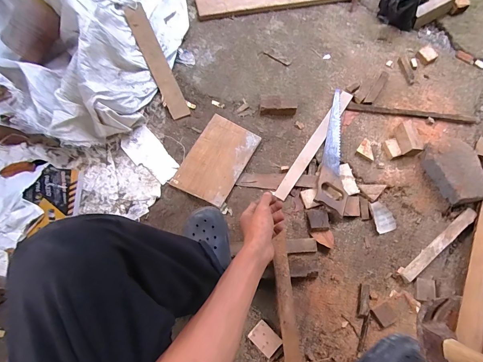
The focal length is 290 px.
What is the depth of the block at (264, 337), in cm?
75.6
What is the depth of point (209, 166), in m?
0.884
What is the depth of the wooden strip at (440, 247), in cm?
83.9
